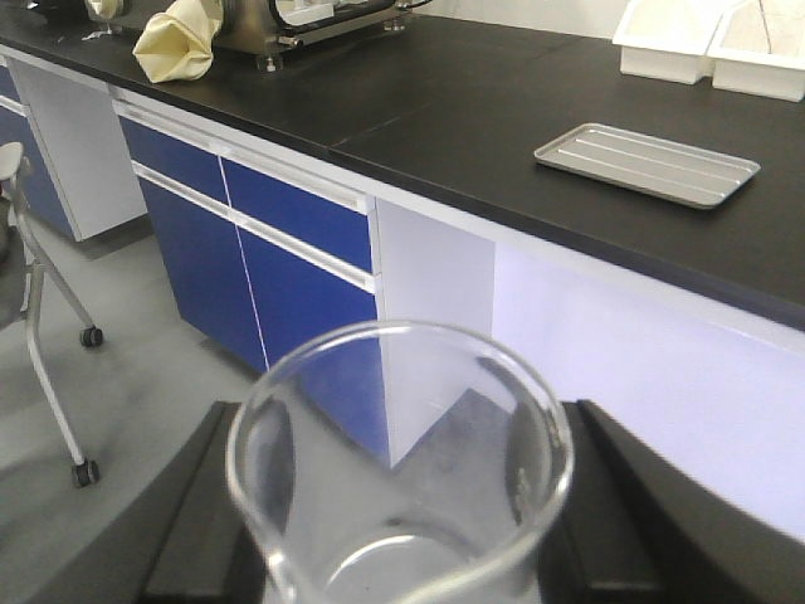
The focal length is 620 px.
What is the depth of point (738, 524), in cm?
7.5
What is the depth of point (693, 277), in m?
0.601
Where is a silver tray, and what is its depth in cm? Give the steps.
Pixel: (694, 176)
Edges: (553, 141), (737, 187)
Size in pixels = √((737 − 553)² + (187 − 141)²) = 190 px
Physical size ≈ 23.8 cm
Distance = focal length × physical size ÷ size in pixels = 620 × 23.8 ÷ 190 = 77.7 cm
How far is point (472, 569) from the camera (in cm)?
8.0
